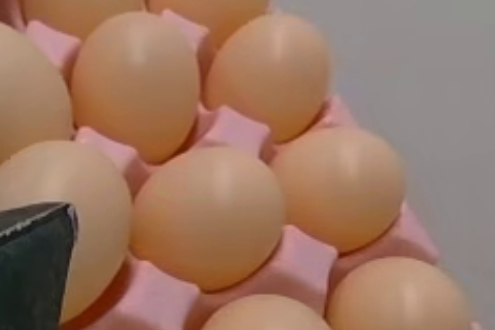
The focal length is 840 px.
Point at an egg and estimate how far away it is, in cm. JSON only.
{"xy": [211, 207], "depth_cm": 22.2}
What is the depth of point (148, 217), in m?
0.224
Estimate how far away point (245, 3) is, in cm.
29.7
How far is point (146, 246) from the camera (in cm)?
22.3
